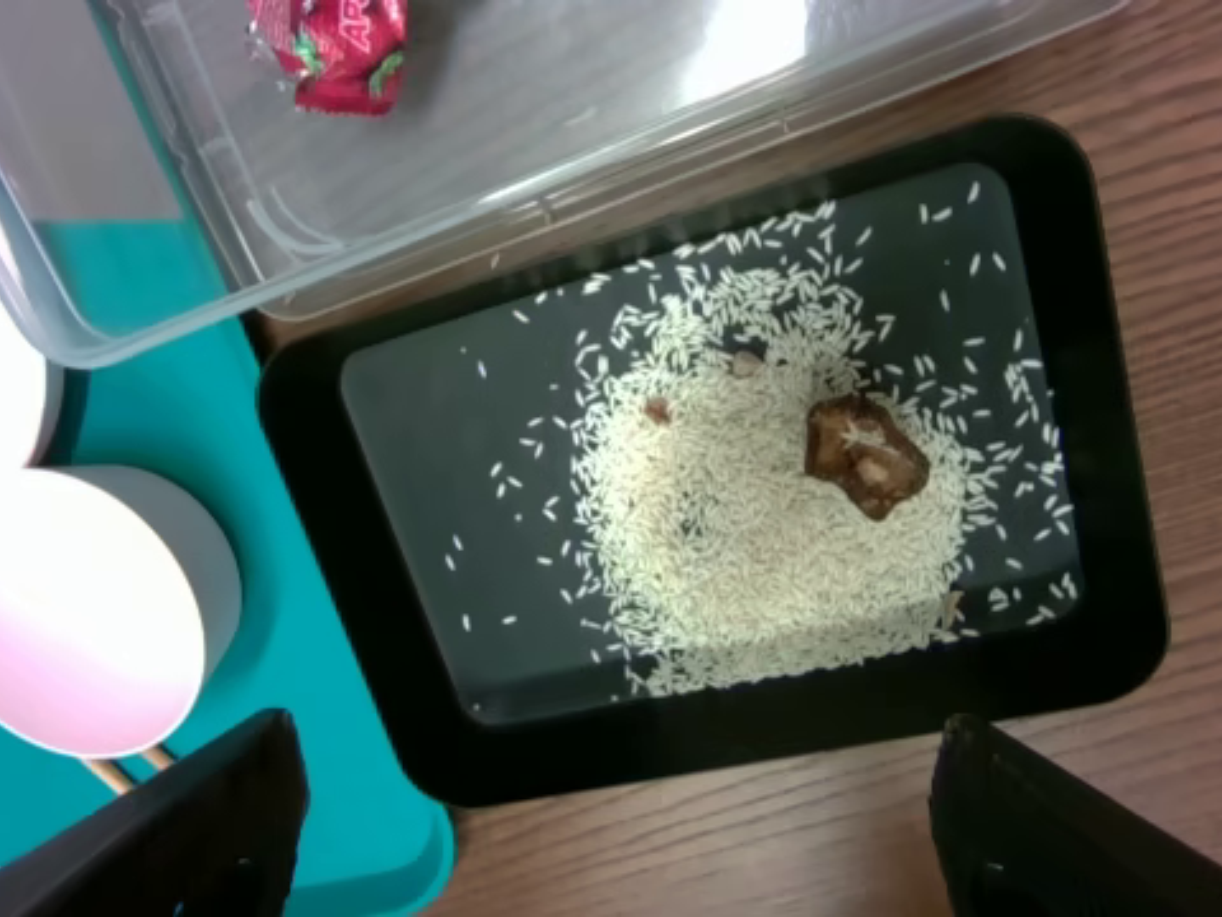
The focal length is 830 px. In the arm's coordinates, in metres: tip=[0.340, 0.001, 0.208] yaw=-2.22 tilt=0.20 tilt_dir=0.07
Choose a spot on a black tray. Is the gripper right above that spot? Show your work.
Black tray: pixel (510, 729)
Where the gripper would land: (697, 394)
Offset right in the image ≈ -0.074 m
Offset up in the image ≈ -0.146 m
Image right, in the arm's axes = (cos(yaw), sin(yaw)) = (cos(-2.22), sin(-2.22)) = (-0.605, -0.797)
Image up, in the arm's axes = (-sin(yaw), cos(yaw)) = (0.797, -0.605)
Move = offset right × image right + offset up × image up = -0.074 × (-0.605, -0.797) + (-0.146) × (0.797, -0.605) = (-0.072, 0.147) m
Goal = tip + move = (0.340, 0.001) + (-0.072, 0.147) = (0.268, 0.148) m
Length of the move = √((-0.072)² + 0.147²) = 0.164 m
Lined up (within 0.02 m)? 0.164 ≥ 0.02, so no
